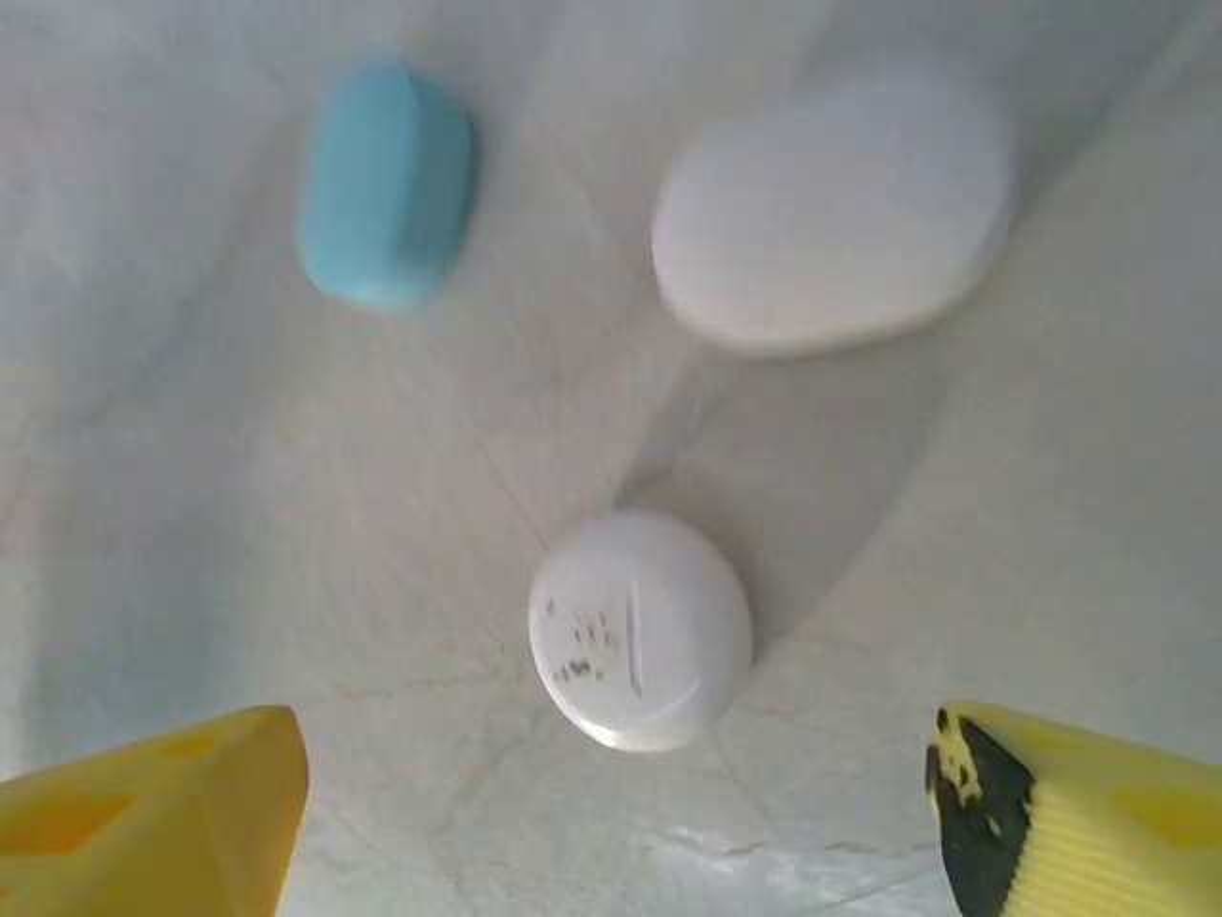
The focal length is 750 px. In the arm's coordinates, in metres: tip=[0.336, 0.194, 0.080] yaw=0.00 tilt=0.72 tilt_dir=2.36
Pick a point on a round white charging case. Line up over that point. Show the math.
Round white charging case: at (640, 627)
Going straight down, the gripper lands at: (794, 641)
Error right in the picture ≈ -0.024 m
Error up in the picture ≈ 0.004 m
Picture right, in the arm's axes = (cos(yaw), sin(yaw)) = (cos(0.00), sin(0.00)) = (1.000, 0.000)
Picture up, in the arm's axes = (-sin(yaw), cos(yaw)) = (0.000, 1.000)
Move = error right * picture right + error up * picture up = -0.024 * (1.000, 0.000) + 0.004 * (0.000, 1.000) = (-0.024, 0.004) m
Goal = tip + move = (0.336, 0.194) + (-0.024, 0.004) = (0.312, 0.198) m
Length of the move = sqrt((-0.024)^2 + 0.004^2) = 0.024 m
Lined up to begin with (within 0.02 m)? 0.024 >= 0.02, so no
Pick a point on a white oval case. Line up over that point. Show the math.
White oval case: at (835, 201)
Going straight down, the gripper lands at: (794, 641)
Error right in the picture ≈ 0.018 m
Error up in the picture ≈ 0.077 m
Picture right, in the arm's axes = (cos(yaw), sin(yaw)) = (cos(0.00), sin(0.00)) = (1.000, 0.000)
Picture up, in the arm's axes = (-sin(yaw), cos(yaw)) = (0.000, 1.000)
Move = error right * picture right + error up * picture up = 0.018 * (1.000, 0.000) + 0.077 * (0.000, 1.000) = (0.018, 0.077) m
Goal = tip + move = (0.336, 0.194) + (0.018, 0.077) = (0.354, 0.271) m
Length of the move = sqrt(0.018^2 + 0.077^2) = 0.079 m
Lined up to begin with (within 0.02 m)? 0.079 >= 0.02, so no
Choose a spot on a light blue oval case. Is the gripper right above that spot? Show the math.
Light blue oval case: at (386, 182)
Going straight down, the gripper lands at: (794, 641)
Error right in the picture ≈ -0.087 m
Error up in the picture ≈ 0.103 m
Picture right, in the arm's axes = (cos(yaw), sin(yaw)) = (cos(0.00), sin(0.00)) = (1.000, 0.000)
Picture up, in the arm's axes = (-sin(yaw), cos(yaw)) = (0.000, 1.000)
Move = error right * picture right + error up * picture up = -0.087 * (1.000, 0.000) + 0.103 * (0.000, 1.000) = (-0.087, 0.103) m
Goal = tip + move = (0.336, 0.194) + (-0.087, 0.103) = (0.249, 0.297) m
Length of the move = sqrt((-0.087)^2 + 0.103^2) = 0.135 m
Lined up (within 0.02 m)? 0.135 >= 0.02, so no
